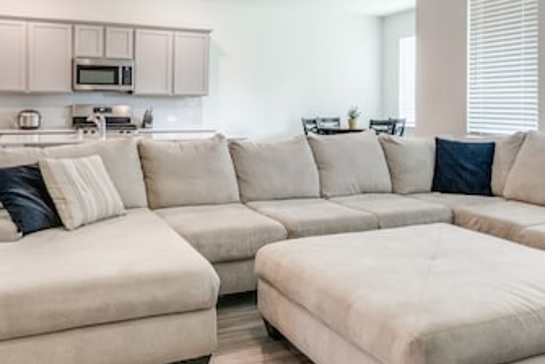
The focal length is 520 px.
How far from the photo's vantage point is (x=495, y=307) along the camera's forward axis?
5.90 ft

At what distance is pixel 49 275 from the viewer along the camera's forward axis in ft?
6.89

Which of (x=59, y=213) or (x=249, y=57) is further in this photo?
(x=249, y=57)

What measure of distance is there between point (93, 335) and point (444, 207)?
2519mm

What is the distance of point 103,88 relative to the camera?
21.5ft

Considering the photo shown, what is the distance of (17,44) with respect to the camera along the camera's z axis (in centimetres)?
613

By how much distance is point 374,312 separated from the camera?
5.98ft

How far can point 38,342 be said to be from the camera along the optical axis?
203 centimetres

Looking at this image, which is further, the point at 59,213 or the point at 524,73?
the point at 524,73

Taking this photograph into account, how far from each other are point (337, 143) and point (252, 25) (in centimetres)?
421

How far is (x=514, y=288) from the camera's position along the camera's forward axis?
1957 millimetres

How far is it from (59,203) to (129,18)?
15.9 ft

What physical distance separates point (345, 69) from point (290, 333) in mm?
6674

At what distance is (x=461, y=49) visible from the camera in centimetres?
506

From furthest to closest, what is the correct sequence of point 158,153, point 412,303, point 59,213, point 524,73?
point 524,73 > point 158,153 > point 59,213 > point 412,303

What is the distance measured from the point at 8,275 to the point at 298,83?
6563 mm

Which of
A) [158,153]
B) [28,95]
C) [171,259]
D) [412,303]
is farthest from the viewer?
[28,95]

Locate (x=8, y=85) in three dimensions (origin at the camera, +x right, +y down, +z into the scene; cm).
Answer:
(-316, -117, 617)

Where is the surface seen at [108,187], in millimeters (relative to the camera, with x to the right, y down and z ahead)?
(-973, 23, 3127)

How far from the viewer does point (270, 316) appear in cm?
262

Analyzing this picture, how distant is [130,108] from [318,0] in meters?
3.10

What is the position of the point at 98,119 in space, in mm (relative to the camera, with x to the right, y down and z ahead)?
(-2228, -819, 6653)

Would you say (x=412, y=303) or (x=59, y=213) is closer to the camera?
(x=412, y=303)
